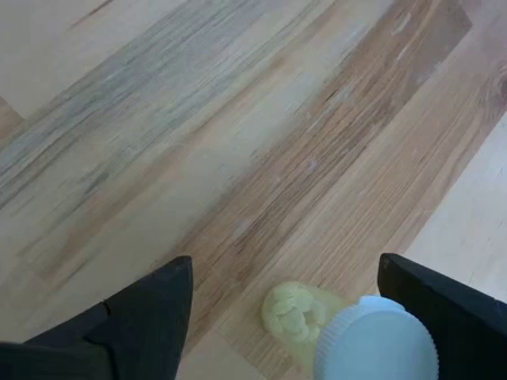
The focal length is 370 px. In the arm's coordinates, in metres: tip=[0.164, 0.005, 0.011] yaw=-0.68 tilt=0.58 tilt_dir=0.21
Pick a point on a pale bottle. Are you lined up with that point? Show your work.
Pale bottle: at (368, 352)
Going straight down, the gripper lands at: (255, 266)
Gap right in the picture ≈ -0.007 m, after correcting for the viewing angle (in raw pixels, the point is right of the landing spot)
Gap up in the picture ≈ -0.011 m
Picture right, in the arm's axes = (cos(yaw), sin(yaw)) = (cos(-0.68), sin(-0.68)) = (0.778, -0.629)
Picture up, in the arm's axes = (-sin(yaw), cos(yaw)) = (0.629, 0.778)
Move = gap right × picture right + gap up × picture up = -0.007 × (0.778, -0.629) + (-0.011) × (0.629, 0.778) = (-0.012, -0.004) m
Target = tip + move = (0.164, 0.005) + (-0.012, -0.004) = (0.152, 0.001) m
Distance to move = √((-0.012)² + (-0.004)²) = 0.013 m
Lined up (within 0.02 m)? 0.013 < 0.02, so yes
